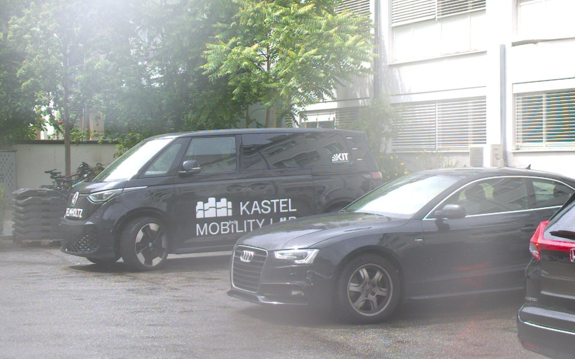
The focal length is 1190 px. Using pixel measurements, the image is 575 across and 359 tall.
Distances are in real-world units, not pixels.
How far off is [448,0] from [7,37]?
10.5 metres

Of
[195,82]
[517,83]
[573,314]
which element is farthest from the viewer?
[195,82]

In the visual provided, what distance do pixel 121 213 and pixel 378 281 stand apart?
570 cm

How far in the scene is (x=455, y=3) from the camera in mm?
27667

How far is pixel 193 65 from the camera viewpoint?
1108 inches

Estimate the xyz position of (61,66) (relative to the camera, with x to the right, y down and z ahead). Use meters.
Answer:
(-5.13, -2.56, 26.95)

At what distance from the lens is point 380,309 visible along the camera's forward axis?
10719 mm

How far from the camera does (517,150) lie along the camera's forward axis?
25.4 meters

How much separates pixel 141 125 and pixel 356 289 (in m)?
20.8

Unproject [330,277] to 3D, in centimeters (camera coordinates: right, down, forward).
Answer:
(38, 86, 1052)

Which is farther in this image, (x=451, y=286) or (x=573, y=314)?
(x=451, y=286)

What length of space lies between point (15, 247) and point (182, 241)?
15.7 ft

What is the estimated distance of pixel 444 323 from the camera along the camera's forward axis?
10.8 metres

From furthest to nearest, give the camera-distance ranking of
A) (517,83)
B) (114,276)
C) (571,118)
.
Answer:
(517,83) → (571,118) → (114,276)

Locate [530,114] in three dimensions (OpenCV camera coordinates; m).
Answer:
(5.15, -1.36, 25.28)

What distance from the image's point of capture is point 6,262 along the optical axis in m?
17.0

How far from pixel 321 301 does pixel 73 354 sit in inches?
95.9

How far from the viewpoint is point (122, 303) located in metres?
12.3

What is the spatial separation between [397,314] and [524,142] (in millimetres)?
15248

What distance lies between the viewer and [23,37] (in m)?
27.5

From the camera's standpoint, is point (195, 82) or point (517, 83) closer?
point (517, 83)

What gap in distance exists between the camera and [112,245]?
15.7 metres

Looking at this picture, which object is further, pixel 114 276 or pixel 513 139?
pixel 513 139
